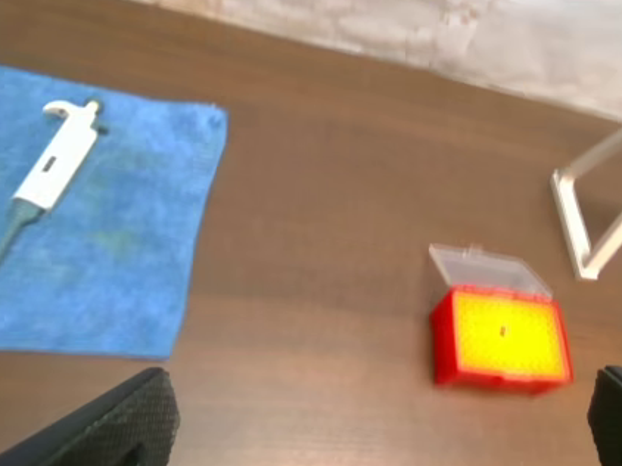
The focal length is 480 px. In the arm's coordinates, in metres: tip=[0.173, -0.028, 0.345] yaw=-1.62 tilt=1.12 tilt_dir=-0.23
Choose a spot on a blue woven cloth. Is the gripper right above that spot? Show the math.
Blue woven cloth: at (84, 292)
Spot straight below the gripper: below the picture
Offset right in the picture ≈ -0.168 m
Offset up in the picture ≈ 0.155 m
Picture right, in the arm's axes = (cos(yaw), sin(yaw)) = (cos(-1.62), sin(-1.62)) = (-0.049, -0.999)
Picture up, in the arm's axes = (-sin(yaw), cos(yaw)) = (0.999, -0.049)
Move = offset right · picture right + offset up · picture up = -0.168 · (-0.049, -0.999) + 0.155 · (0.999, -0.049) = (0.163, 0.160) m
Target = tip + move = (0.173, -0.028) + (0.163, 0.160) = (0.336, 0.132) m
Distance to move = √(0.163² + 0.160²) = 0.228 m
Lined up (within 0.02 m)? 0.228 ≥ 0.02, so no
